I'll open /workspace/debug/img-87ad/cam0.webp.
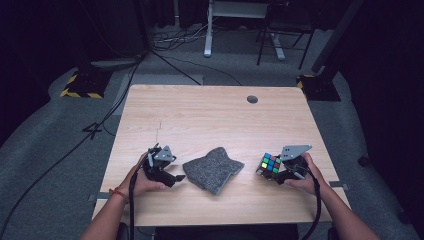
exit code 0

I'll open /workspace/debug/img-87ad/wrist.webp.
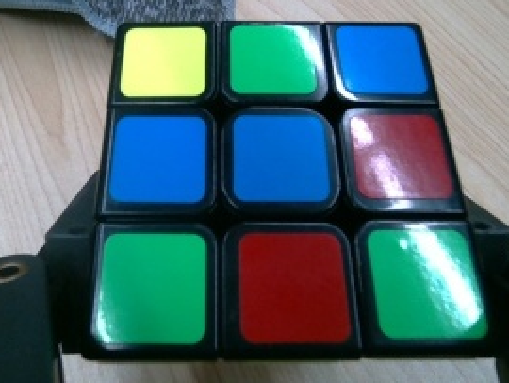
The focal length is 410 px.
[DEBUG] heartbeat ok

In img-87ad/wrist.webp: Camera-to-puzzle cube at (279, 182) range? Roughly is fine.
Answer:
3 inches
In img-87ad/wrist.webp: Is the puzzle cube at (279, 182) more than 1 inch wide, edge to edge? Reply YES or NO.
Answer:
YES
